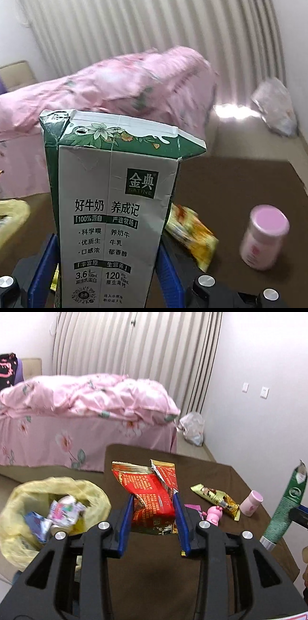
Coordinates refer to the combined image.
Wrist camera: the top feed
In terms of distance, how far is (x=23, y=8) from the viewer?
2284 millimetres

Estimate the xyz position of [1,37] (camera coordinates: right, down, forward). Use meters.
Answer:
(-1.711, -1.510, 2.042)

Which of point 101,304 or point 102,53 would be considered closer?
point 101,304

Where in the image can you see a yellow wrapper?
(193,232)

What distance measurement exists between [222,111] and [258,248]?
2.138 meters

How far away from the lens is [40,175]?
837 mm

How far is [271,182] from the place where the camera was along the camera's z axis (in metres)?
0.422

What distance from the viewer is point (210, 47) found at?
2.030 metres

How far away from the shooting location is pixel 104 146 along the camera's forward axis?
3.56 inches

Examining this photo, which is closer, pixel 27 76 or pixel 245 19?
pixel 245 19

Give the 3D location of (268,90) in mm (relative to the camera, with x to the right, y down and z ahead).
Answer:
(948, -522, 1642)

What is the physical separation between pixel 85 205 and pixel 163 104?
557 millimetres

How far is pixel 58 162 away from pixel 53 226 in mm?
316

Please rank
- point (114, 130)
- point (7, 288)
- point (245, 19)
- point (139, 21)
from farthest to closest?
point (139, 21), point (245, 19), point (114, 130), point (7, 288)

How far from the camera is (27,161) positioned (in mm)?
831

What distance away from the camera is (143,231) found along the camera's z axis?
9.9 centimetres

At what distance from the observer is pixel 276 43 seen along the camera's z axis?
174.9 centimetres

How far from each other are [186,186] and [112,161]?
1.176ft
